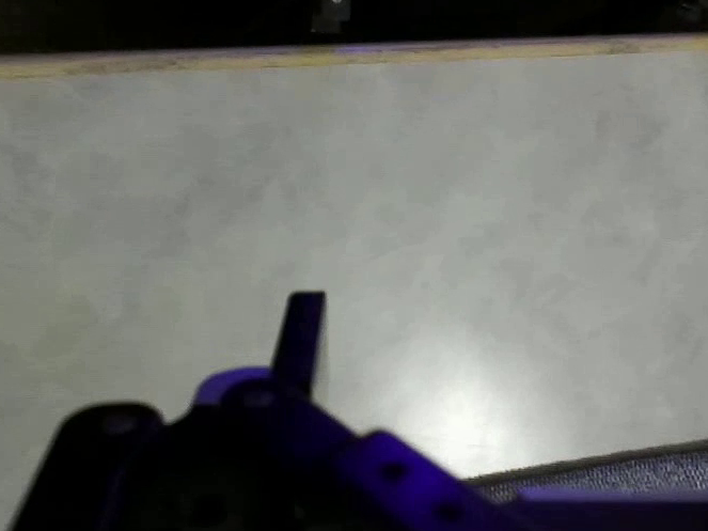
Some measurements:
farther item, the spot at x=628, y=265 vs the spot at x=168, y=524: The spot at x=628, y=265
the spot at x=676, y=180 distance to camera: 50.6 centimeters
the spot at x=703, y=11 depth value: 48.6 centimeters
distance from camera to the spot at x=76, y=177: 44.1 centimeters
